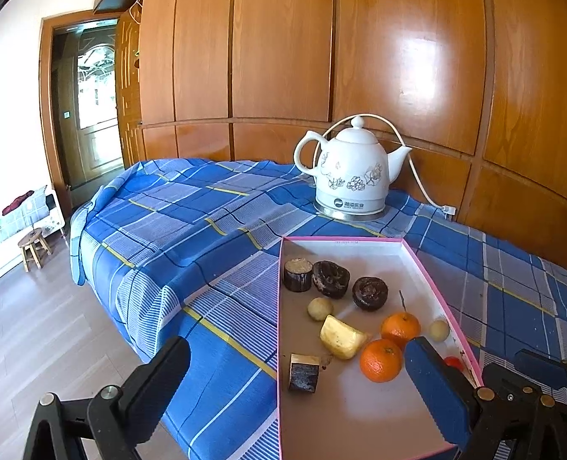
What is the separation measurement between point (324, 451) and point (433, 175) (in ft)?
1.97

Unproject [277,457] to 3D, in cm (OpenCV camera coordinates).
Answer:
(-0.8, 17.5, 14.2)

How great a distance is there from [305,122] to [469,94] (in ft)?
1.48

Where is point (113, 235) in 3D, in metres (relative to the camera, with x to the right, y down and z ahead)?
(-0.355, 0.000, 0.456)

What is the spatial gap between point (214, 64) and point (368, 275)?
2.905 ft

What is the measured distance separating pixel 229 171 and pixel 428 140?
57.5 cm

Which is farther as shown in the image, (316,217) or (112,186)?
(112,186)

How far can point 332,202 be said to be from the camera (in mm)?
493

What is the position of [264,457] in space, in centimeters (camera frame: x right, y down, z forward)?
(-1.9, 17.8, 14.4)

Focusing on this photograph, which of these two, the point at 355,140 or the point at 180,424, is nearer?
the point at 180,424

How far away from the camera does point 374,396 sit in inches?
7.14

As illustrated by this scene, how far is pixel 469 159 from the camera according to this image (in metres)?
0.47

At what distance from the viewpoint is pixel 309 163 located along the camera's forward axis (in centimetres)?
75.2

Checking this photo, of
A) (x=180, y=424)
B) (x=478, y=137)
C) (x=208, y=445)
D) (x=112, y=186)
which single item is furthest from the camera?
(x=112, y=186)

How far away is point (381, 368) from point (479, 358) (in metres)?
0.14

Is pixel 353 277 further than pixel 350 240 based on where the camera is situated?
No

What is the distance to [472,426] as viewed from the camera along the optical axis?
43 millimetres

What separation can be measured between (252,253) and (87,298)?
1247 millimetres

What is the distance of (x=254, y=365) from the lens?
8.57 inches

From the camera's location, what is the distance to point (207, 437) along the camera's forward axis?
6.30 inches

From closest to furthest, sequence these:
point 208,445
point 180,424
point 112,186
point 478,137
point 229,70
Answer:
point 208,445
point 180,424
point 478,137
point 112,186
point 229,70

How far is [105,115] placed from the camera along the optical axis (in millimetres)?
3082

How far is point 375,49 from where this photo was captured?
19.21 inches
